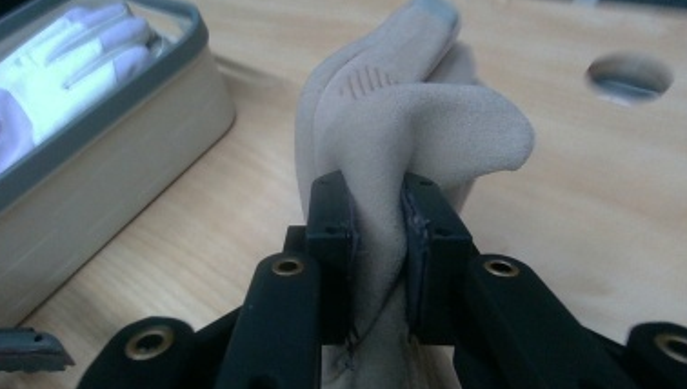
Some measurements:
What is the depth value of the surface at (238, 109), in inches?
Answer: roughly 13.0 inches
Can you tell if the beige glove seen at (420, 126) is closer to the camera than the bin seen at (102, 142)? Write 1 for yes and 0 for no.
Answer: 1
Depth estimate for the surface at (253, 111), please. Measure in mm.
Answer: roughly 327 millimetres
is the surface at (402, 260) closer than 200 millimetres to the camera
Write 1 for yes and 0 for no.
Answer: 1
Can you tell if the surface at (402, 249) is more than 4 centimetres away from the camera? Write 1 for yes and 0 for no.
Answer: 1
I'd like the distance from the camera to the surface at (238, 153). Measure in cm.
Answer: roughly 30.2 centimetres
